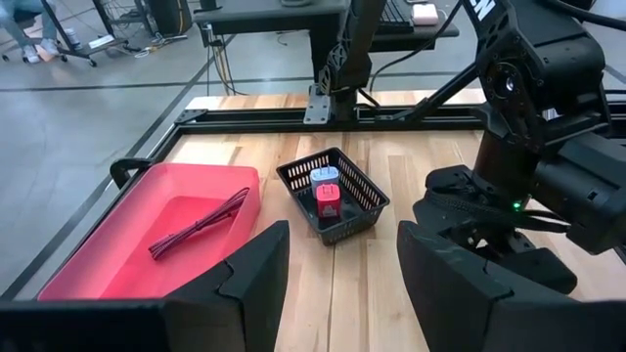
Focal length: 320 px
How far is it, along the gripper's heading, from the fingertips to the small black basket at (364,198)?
35.0 cm

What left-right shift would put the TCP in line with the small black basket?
6.3 cm right

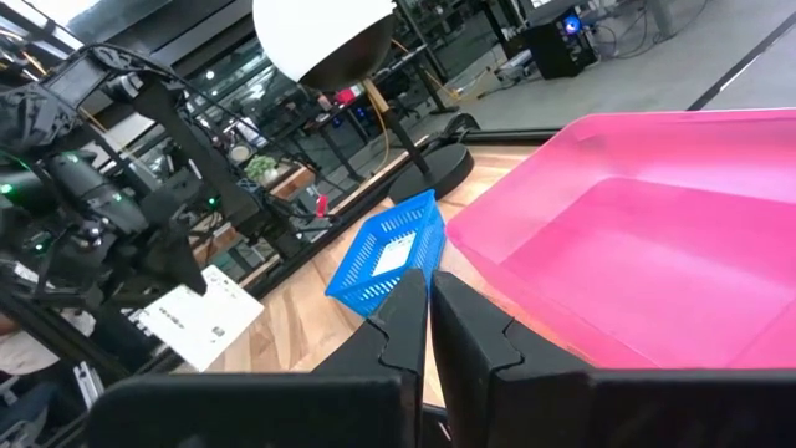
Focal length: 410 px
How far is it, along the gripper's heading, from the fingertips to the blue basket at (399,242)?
39.9 cm

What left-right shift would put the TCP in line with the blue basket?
0.6 cm left

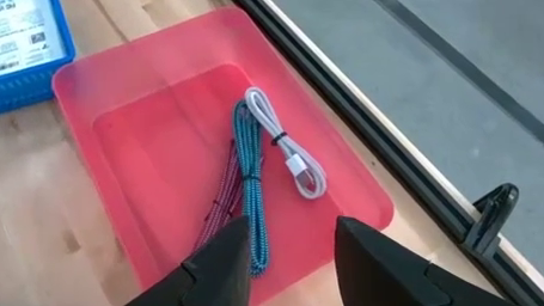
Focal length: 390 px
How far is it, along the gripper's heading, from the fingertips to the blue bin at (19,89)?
26.7 cm

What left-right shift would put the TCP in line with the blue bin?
23.8 cm left

